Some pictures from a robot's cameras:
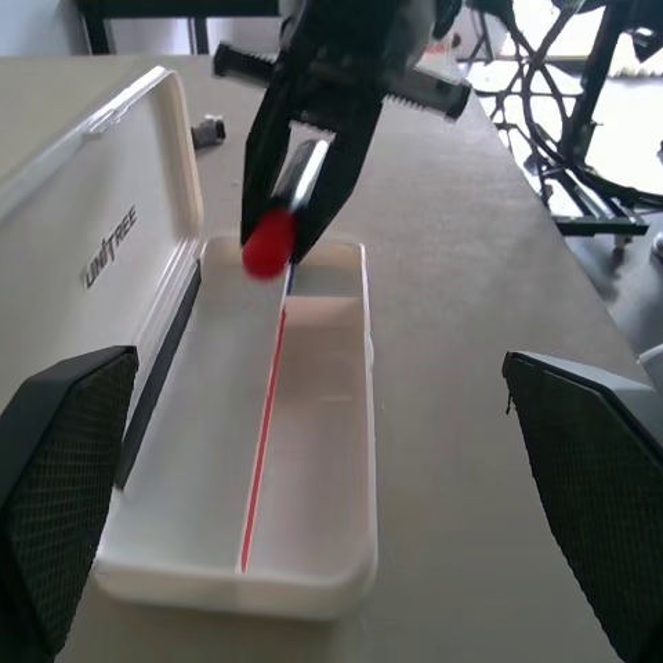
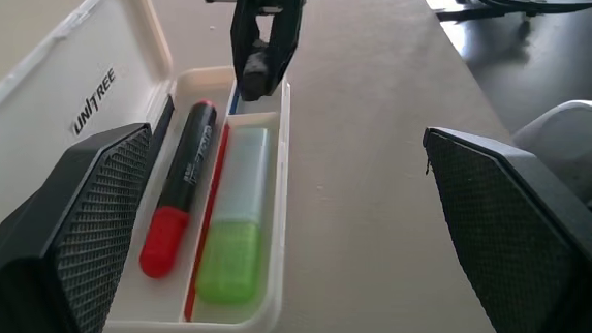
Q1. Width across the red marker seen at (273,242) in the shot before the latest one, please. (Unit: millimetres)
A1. 17

